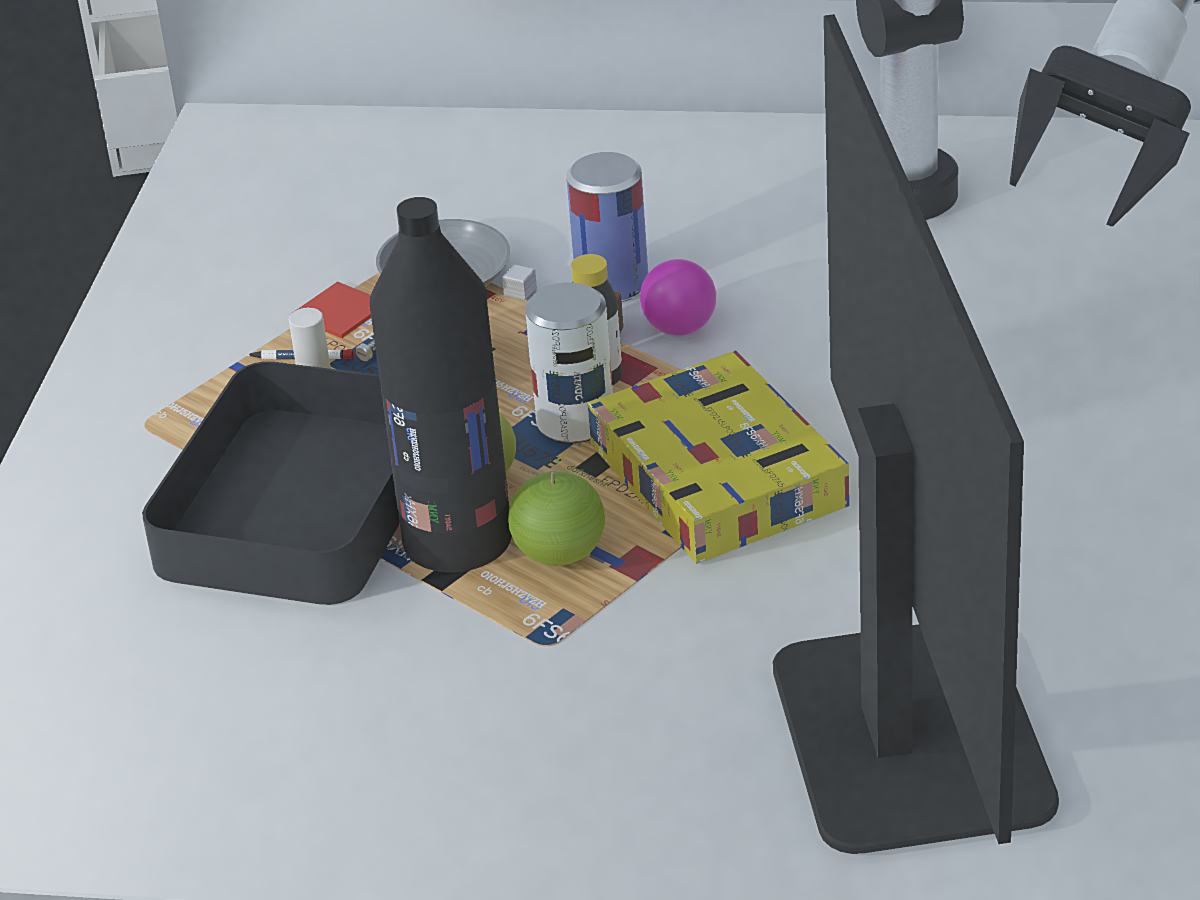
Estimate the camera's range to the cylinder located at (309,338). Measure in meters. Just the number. 2.4
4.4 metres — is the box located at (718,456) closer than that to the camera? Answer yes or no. Yes.
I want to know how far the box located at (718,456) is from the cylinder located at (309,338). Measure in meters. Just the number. 0.4
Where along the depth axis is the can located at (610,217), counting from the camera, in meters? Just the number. 2.4
